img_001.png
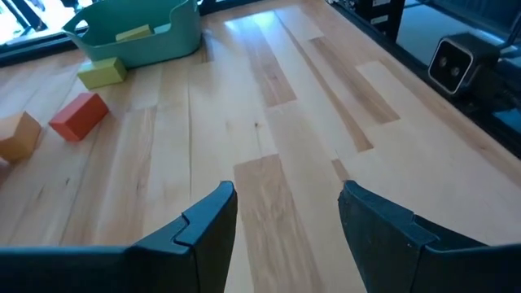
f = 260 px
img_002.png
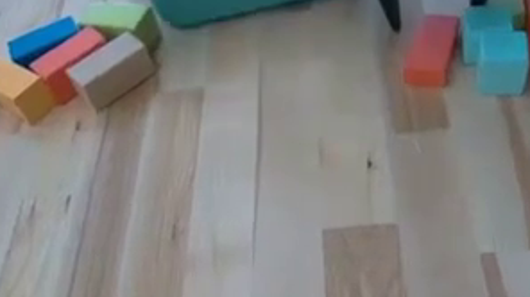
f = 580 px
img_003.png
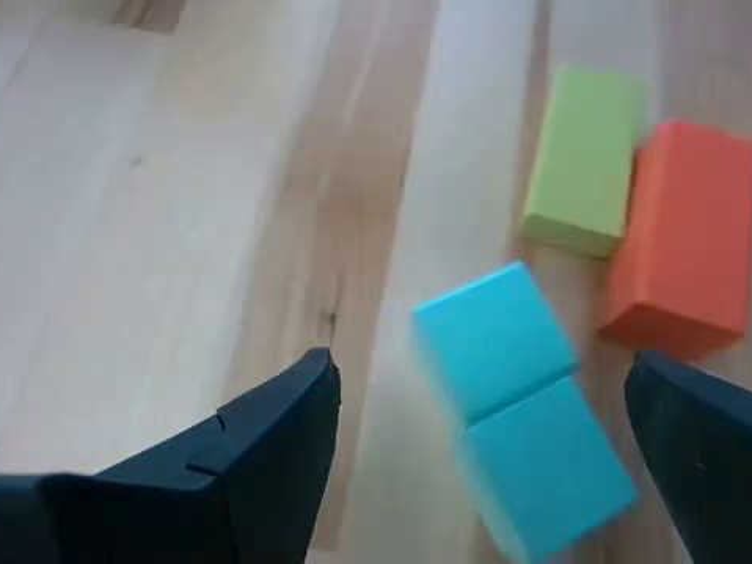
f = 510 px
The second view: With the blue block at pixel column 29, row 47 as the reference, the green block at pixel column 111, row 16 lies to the right in the picture.
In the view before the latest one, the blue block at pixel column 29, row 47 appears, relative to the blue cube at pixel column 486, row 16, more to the left.
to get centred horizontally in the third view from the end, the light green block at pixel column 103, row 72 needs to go right.
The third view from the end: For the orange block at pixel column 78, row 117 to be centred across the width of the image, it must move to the right.
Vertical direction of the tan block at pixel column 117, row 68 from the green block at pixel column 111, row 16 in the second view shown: down
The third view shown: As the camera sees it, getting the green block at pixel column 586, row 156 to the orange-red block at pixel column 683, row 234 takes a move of 0.8 inches to the right, 1.1 inches down and 0.9 inches back.
